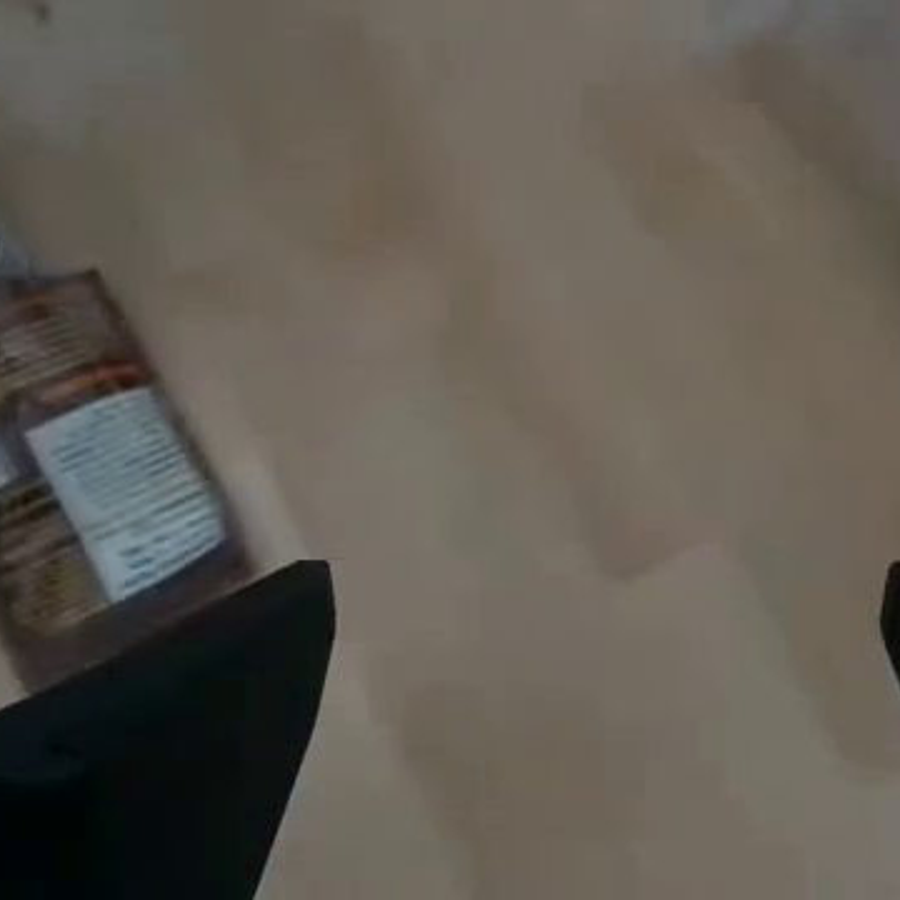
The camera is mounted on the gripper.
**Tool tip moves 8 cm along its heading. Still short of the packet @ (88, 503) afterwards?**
yes

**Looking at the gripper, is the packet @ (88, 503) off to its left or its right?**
left

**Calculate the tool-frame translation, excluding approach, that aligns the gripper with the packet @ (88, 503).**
15.5 cm left, 5.2 cm down

